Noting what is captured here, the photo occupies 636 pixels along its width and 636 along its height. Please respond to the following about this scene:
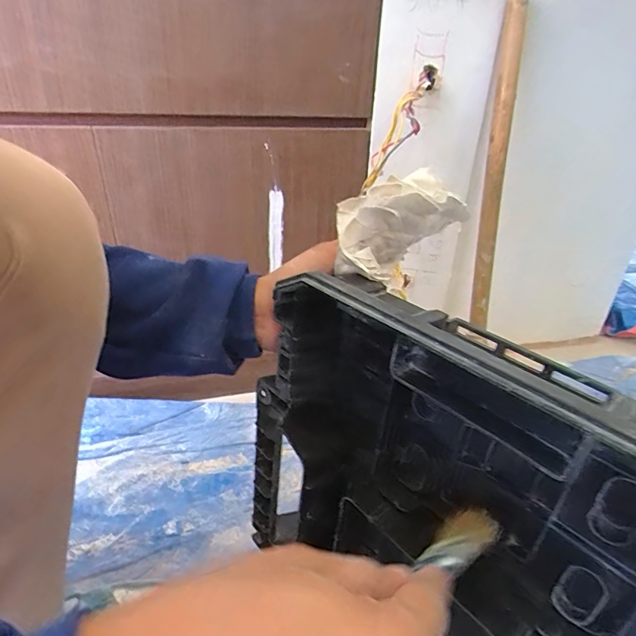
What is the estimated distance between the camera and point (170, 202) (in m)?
0.630

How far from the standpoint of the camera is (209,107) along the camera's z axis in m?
0.581

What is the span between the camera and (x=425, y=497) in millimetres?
311

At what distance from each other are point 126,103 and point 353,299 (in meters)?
0.495

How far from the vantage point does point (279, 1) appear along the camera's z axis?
510mm

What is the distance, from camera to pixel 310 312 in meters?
0.321

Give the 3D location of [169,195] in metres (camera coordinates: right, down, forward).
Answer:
(-0.218, -0.180, 0.626)

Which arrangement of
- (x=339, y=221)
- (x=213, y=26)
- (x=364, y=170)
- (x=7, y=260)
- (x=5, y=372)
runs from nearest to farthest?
1. (x=7, y=260)
2. (x=5, y=372)
3. (x=339, y=221)
4. (x=213, y=26)
5. (x=364, y=170)

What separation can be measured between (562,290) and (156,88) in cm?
138.3

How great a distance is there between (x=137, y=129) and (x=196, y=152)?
0.080m

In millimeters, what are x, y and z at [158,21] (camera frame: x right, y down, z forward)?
(-197, -366, 525)

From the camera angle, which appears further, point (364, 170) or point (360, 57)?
point (364, 170)

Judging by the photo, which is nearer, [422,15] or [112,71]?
[112,71]

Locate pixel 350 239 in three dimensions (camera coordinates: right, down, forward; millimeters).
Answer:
(23, -55, 296)

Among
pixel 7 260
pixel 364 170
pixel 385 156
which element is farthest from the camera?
pixel 364 170

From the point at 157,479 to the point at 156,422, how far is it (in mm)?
112

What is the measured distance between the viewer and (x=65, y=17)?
506 millimetres

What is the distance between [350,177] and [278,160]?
0.401 feet

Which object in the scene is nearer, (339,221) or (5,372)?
(5,372)

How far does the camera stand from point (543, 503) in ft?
0.835

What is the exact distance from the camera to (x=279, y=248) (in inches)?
28.07

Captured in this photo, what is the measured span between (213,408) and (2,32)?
1.927 feet

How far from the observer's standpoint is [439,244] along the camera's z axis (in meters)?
0.772
